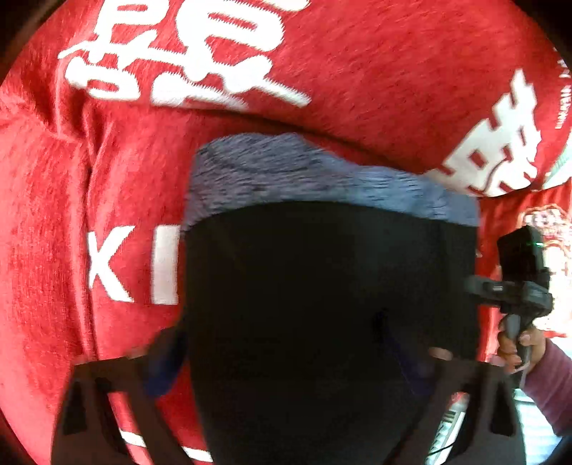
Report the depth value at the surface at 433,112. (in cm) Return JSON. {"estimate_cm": 11.5}
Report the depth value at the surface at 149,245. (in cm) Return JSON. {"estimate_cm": 11.8}
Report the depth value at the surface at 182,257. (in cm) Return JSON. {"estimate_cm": 12.2}
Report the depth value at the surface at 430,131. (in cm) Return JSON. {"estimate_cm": 13.3}
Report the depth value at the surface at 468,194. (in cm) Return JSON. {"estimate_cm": 24.5}
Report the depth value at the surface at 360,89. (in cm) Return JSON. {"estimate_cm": 10.2}
